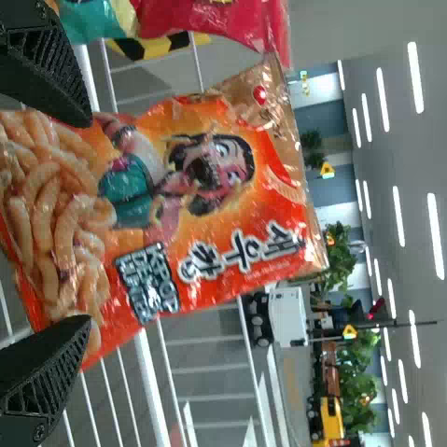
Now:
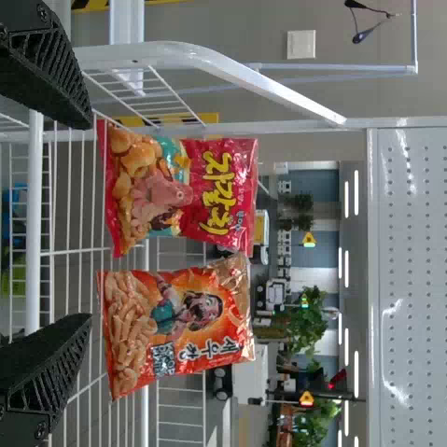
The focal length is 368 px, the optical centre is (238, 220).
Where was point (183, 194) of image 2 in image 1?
out of view
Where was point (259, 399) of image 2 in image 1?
[302, 340]
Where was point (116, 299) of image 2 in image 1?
[6, 160]
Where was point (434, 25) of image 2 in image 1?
out of view
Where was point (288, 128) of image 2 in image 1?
out of view
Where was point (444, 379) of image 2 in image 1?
out of view
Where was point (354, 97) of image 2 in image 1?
out of view
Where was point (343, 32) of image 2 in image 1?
out of view
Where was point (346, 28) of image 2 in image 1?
out of view
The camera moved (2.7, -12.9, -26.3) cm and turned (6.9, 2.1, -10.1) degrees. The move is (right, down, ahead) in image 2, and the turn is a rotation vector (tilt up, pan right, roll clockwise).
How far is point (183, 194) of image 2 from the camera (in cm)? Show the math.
Same point in image 1: out of view, so can't triangulate
Depth by eye ≈ 46.5 cm
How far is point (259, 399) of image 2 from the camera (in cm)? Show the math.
Same point in image 1: (302, 340)
Lens distortion: small
Corrected for the turn = (302, 340) rotated by (-6.9, -2.1, 10.1) degrees = (264, 399)
Parallax in x = 264 − 259 = 5 px, too small to triangulate
Depth by eye ≈ 464.8 cm
